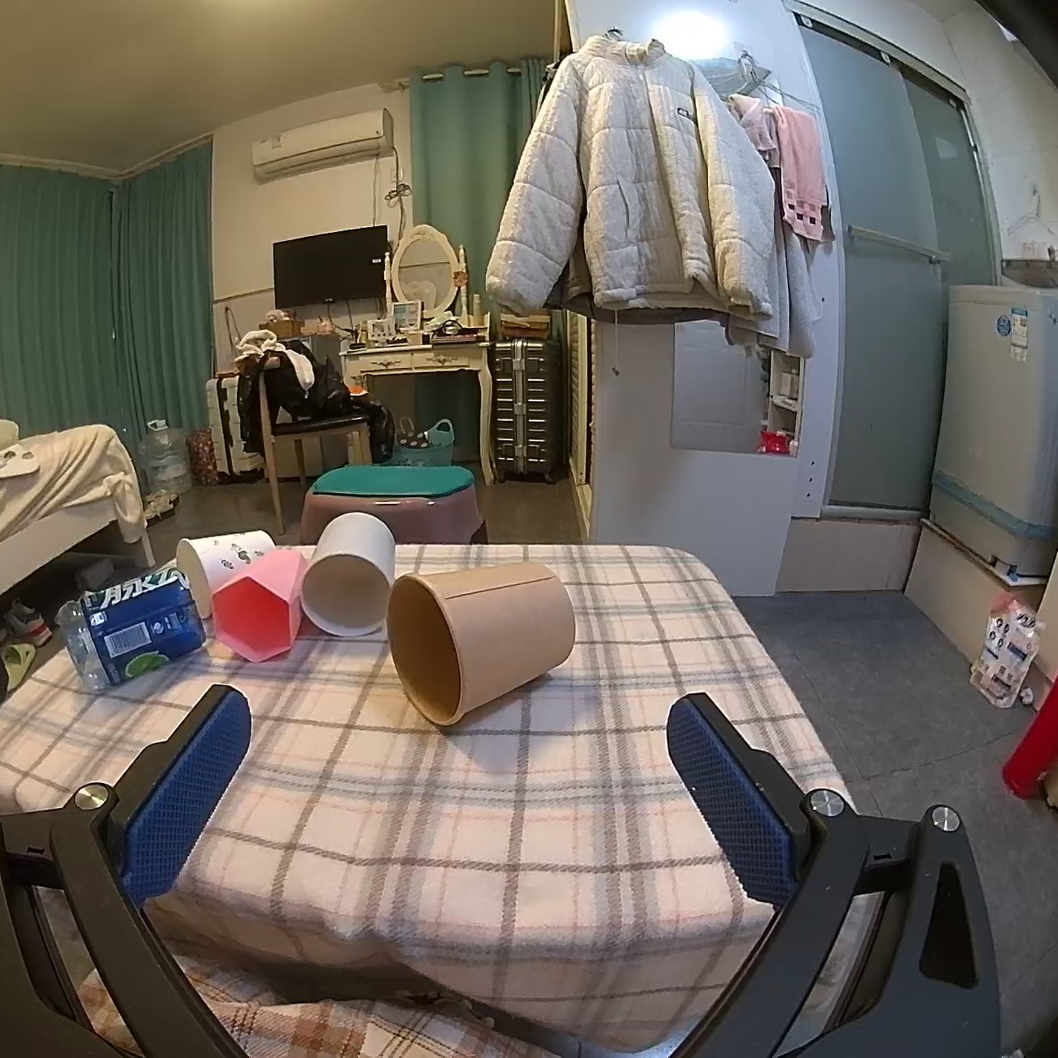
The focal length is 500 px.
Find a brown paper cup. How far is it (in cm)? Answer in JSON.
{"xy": [468, 633], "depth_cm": 25.5}
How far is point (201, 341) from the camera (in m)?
2.92
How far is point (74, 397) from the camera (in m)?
2.60
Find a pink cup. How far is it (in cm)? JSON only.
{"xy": [255, 611], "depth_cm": 33.3}
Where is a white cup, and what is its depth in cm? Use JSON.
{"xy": [210, 560], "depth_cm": 38.2}
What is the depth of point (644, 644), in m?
0.34
